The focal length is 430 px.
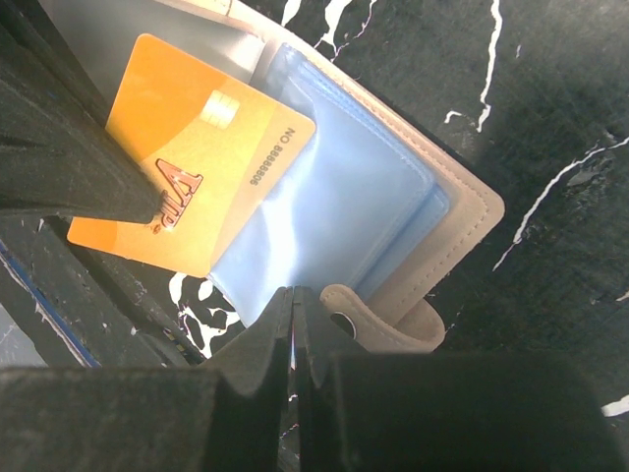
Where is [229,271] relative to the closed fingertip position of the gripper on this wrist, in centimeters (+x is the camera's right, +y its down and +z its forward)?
(-1.9, -0.5, 1.3)

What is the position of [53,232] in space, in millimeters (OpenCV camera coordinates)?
(-162, -2, 256)

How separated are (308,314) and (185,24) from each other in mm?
102

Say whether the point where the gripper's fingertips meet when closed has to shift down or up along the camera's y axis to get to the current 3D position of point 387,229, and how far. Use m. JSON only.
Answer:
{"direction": "up", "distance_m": 0.021}

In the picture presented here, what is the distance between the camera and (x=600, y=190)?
0.103 metres

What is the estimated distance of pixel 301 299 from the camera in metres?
0.125

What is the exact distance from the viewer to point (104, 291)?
24.6 centimetres

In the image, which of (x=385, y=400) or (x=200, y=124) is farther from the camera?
(x=200, y=124)

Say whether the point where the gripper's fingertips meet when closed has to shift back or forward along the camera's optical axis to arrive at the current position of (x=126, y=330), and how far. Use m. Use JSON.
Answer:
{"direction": "forward", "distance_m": 0.096}

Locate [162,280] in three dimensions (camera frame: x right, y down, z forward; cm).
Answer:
(-7.5, 2.2, 20.6)

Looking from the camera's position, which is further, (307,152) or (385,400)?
(307,152)

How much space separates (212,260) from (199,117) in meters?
0.060

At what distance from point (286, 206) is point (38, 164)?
73 mm

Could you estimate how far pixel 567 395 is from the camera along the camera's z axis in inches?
1.26

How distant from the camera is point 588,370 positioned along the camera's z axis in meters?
0.117

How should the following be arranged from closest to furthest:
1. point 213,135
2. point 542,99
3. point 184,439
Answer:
point 184,439, point 542,99, point 213,135

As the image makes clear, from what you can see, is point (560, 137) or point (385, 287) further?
point (385, 287)

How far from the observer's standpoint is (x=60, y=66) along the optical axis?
109mm

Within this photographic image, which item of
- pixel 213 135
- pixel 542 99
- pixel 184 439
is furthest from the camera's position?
pixel 213 135

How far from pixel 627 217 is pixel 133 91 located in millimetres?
128

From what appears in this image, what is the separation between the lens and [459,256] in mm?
124

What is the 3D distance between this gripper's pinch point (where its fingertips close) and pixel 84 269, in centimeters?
16.3

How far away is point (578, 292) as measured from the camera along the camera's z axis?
0.112m

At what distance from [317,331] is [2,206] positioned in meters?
0.098

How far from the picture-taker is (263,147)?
0.132m

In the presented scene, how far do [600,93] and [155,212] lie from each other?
12.9 centimetres

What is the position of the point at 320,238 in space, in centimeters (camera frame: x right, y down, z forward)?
(0.2, 0.1, 13.8)
